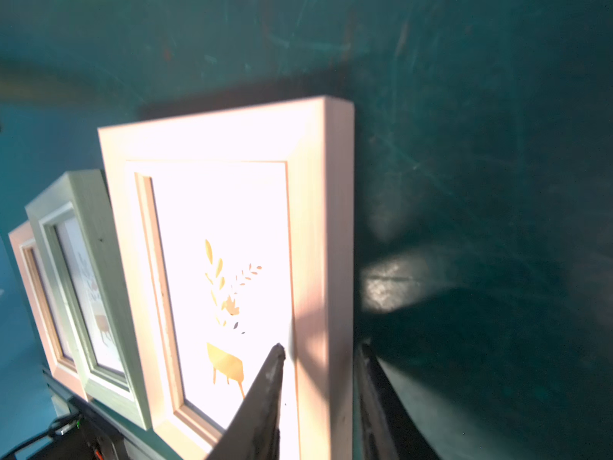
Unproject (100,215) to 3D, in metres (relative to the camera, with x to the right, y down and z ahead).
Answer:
(-0.149, -0.010, 0.191)

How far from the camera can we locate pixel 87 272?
0.229m

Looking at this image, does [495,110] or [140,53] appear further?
[140,53]

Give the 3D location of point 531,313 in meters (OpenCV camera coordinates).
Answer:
(0.062, 0.022, 0.070)

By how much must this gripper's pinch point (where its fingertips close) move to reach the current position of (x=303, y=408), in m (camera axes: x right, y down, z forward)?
(-0.004, 0.014, 0.001)

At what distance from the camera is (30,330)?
0.553 m

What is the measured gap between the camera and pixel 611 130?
5.5 cm

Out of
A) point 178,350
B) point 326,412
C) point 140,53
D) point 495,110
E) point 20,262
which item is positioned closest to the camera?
point 495,110

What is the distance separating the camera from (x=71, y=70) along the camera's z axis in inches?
7.33

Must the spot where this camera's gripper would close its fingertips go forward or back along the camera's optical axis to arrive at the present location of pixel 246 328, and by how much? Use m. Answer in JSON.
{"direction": "forward", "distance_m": 0.023}

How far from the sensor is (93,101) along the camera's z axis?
0.583 ft

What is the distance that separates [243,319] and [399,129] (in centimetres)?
9.7

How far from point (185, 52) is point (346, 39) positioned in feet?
0.275

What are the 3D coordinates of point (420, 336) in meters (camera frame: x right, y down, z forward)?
(0.039, 0.034, 0.088)

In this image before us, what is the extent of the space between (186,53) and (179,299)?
0.118 metres

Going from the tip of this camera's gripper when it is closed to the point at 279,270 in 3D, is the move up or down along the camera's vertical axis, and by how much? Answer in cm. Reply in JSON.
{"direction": "up", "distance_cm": 3.4}

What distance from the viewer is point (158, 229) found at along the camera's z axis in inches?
5.69

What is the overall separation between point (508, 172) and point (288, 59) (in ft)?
0.259

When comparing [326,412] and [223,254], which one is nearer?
[326,412]

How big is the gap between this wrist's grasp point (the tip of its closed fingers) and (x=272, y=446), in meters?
0.026

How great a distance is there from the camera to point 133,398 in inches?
8.32

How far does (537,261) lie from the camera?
67 mm

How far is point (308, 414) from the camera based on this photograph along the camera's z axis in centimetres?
9.7

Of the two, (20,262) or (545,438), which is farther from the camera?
(20,262)

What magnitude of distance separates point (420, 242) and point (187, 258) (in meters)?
0.111

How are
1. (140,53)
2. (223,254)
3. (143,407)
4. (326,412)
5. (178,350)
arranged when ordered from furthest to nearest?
(143,407) > (178,350) > (140,53) > (223,254) > (326,412)

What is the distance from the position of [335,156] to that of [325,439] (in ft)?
0.305
